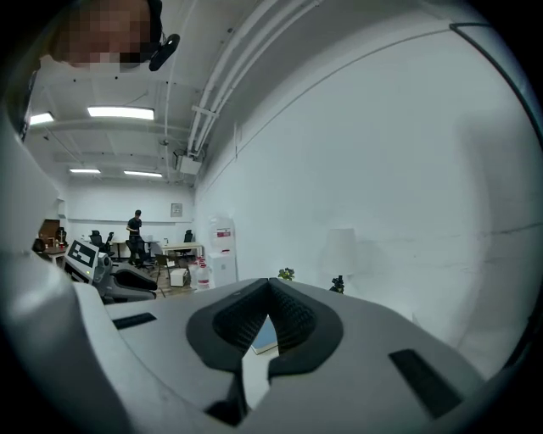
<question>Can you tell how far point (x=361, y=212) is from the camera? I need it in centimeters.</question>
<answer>53.7 cm</answer>
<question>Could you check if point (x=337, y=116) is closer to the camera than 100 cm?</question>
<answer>yes</answer>
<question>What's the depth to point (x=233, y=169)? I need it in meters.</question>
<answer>1.776 m</answer>
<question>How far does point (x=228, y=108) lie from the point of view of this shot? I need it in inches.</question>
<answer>89.3 in</answer>
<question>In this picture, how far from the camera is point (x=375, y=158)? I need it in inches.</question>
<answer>19.0 in</answer>
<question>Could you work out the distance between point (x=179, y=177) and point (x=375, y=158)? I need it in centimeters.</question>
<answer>604.9 cm</answer>
